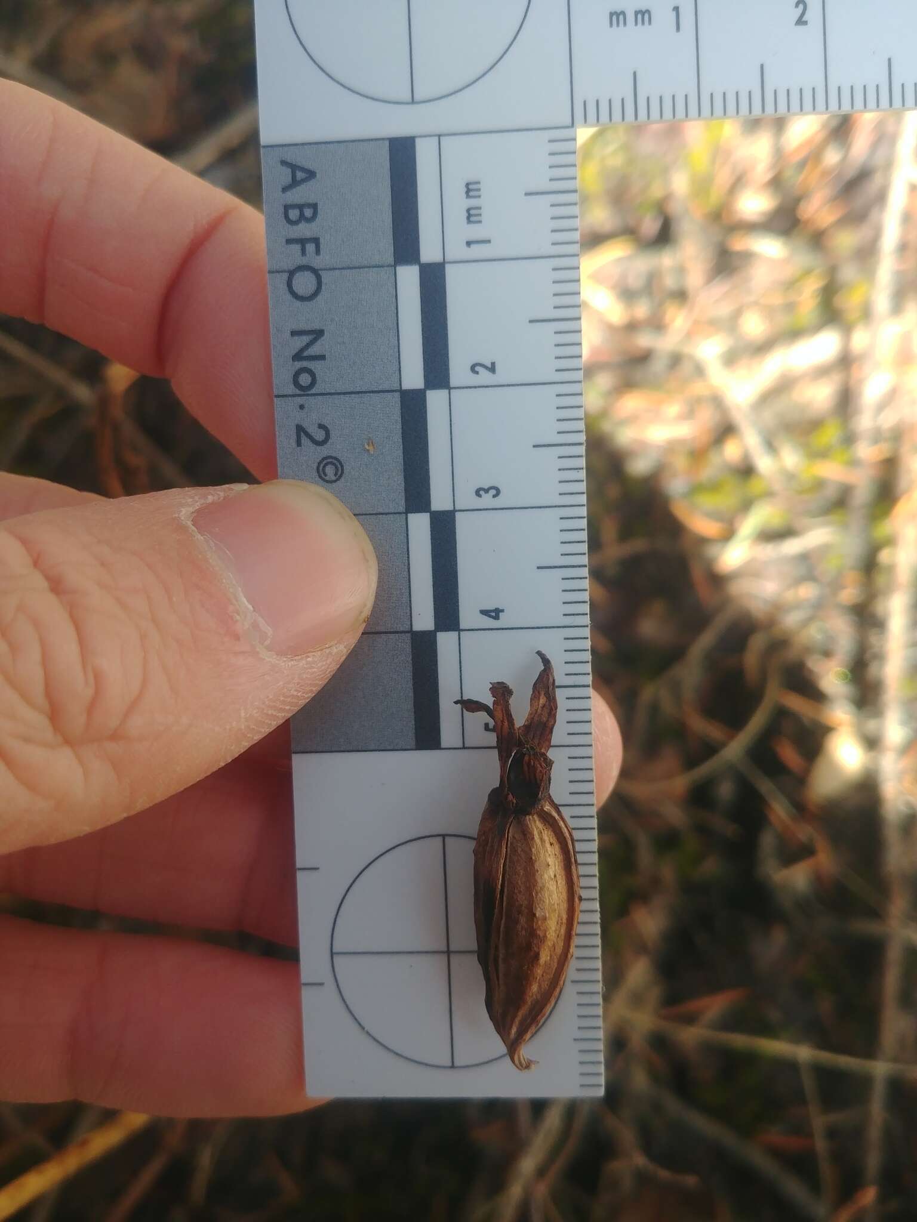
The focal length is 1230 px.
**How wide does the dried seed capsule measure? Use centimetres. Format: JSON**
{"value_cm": 0.8}

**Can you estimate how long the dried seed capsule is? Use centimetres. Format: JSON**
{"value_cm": 3.4}

